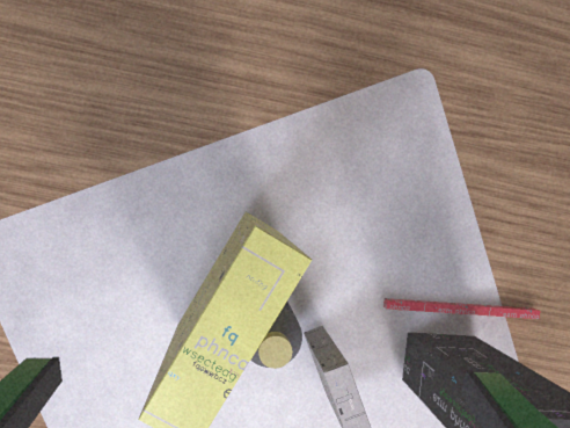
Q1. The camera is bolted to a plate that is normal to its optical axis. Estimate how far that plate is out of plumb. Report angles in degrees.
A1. 83

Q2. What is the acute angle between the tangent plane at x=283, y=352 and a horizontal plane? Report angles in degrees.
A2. 0

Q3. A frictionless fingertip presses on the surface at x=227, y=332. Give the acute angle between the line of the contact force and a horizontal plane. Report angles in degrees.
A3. 90

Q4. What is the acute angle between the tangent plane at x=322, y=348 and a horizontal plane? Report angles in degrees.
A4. 90

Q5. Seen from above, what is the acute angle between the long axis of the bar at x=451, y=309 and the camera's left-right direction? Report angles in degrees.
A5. 5

